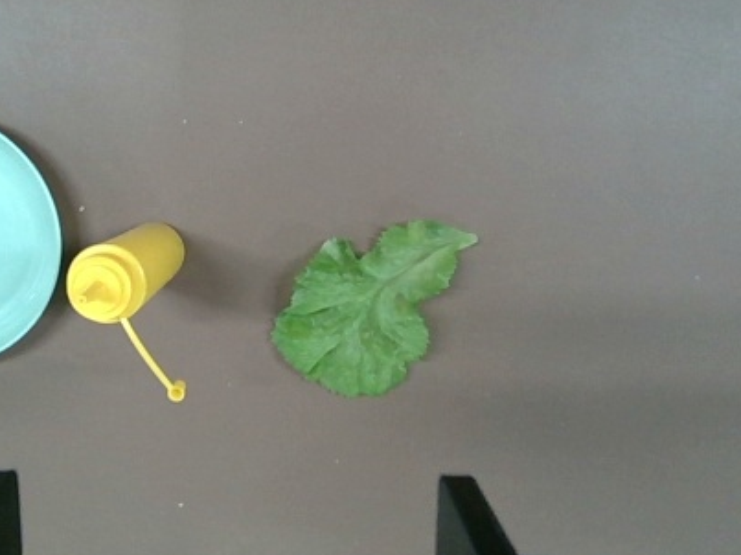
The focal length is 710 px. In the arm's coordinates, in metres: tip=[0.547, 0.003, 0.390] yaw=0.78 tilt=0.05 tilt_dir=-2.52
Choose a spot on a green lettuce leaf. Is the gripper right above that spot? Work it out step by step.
Green lettuce leaf: at (353, 329)
Spot straight below the gripper: (287, 254)
Offset right in the image ≈ 0.051 m
Offset up in the image ≈ -0.057 m
Image right, in the arm's axes = (cos(yaw), sin(yaw)) = (cos(0.78), sin(0.78)) = (0.711, 0.703)
Image up, in the arm's axes = (-sin(yaw), cos(yaw)) = (-0.703, 0.711)
Move = offset right × image right + offset up × image up = 0.051 × (0.711, 0.703) + (-0.057) × (-0.703, 0.711) = (0.076, -0.005) m
New position = tip + move = (0.547, 0.003) + (0.076, -0.005) = (0.623, -0.002) m
Distance to move = √(0.076² + (-0.005)²) = 0.076 m
Lined up (within 0.02 m)? 0.076 ≥ 0.02, so no
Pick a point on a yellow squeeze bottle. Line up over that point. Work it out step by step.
Yellow squeeze bottle: at (116, 274)
Spot straight below the gripper: (287, 254)
Offset right in the image ≈ -0.092 m
Offset up in the image ≈ 0.011 m (as if seen from straight overhead; perspective puts the point's pixel below the landing spot)
Image right, in the arm's axes = (cos(yaw), sin(yaw)) = (cos(0.78), sin(0.78)) = (0.711, 0.703)
Image up, in the arm's axes = (-sin(yaw), cos(yaw)) = (-0.703, 0.711)
Move = offset right × image right + offset up × image up = -0.092 × (0.711, 0.703) + 0.011 × (-0.703, 0.711) = (-0.073, -0.057) m
New position = tip + move = (0.547, 0.003) + (-0.073, -0.057) = (0.474, -0.054) m
Distance to move = √((-0.073)² + (-0.057)²) = 0.093 m
Lined up already (within 0.02 m)? 0.093 ≥ 0.02, so no
